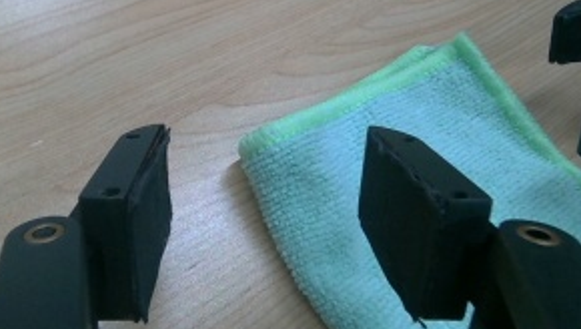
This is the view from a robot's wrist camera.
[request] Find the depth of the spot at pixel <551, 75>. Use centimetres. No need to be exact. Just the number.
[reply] 23
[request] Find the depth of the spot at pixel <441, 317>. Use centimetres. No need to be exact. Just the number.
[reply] 8
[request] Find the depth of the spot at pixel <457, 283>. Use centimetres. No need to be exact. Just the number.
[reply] 8
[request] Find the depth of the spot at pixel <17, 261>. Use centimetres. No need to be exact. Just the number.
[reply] 6
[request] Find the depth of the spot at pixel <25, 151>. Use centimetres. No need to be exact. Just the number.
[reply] 13
